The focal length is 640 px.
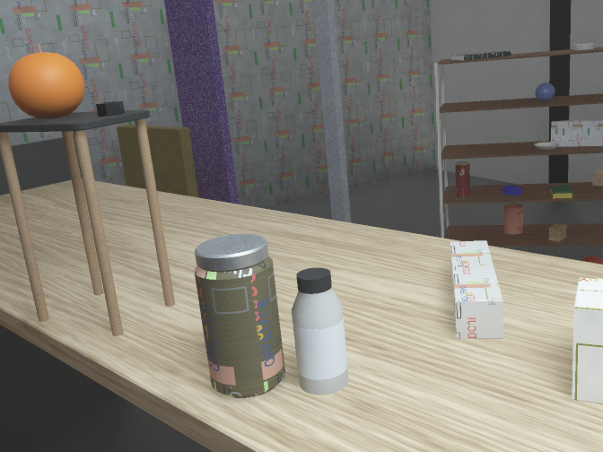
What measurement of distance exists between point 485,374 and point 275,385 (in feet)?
0.620

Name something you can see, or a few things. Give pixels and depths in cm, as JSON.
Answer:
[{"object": "nut", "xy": [109, 108], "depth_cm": 71.4}, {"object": "jar", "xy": [240, 315], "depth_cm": 55.0}, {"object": "bottle", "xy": [318, 334], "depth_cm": 55.2}]

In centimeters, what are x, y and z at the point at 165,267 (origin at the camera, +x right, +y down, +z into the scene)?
(-16.6, 5.1, 79.6)

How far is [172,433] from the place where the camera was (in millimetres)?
1713

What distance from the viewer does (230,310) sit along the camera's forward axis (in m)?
0.548

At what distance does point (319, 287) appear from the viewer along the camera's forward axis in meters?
0.550

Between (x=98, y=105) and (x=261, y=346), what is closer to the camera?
(x=261, y=346)

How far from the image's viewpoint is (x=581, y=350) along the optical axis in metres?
0.504

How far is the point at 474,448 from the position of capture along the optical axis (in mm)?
472

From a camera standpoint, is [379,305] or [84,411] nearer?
[379,305]

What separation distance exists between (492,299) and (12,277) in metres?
0.718

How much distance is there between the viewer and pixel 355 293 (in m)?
0.787

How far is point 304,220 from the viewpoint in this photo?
3.745 ft

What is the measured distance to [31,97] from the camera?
0.713 meters

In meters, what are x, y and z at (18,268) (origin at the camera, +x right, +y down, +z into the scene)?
(-0.443, 0.067, 1.028)

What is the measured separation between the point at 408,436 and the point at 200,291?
21.0cm

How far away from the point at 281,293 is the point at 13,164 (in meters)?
0.348

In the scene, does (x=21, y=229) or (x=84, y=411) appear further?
(x=84, y=411)
